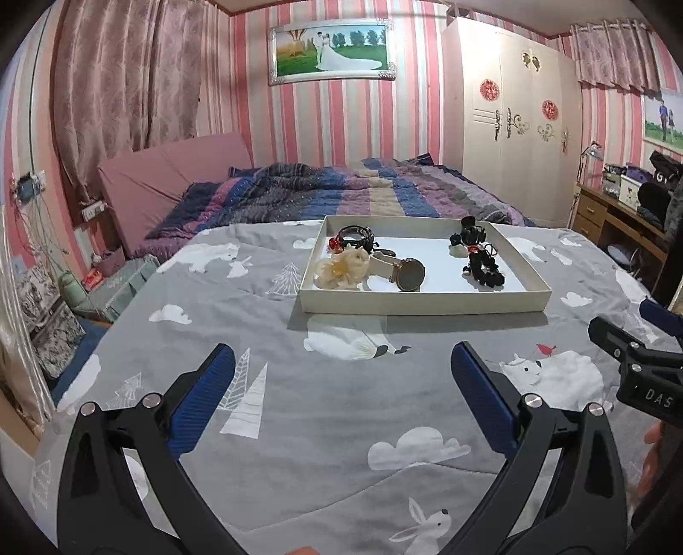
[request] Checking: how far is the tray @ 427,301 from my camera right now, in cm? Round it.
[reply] 29 cm.
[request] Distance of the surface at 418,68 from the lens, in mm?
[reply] 2118 mm.
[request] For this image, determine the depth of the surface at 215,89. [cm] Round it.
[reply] 199 cm.
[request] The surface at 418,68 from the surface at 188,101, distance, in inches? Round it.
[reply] 90 in.
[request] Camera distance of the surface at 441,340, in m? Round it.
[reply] 0.26 m.
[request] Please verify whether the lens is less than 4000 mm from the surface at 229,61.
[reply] Yep.
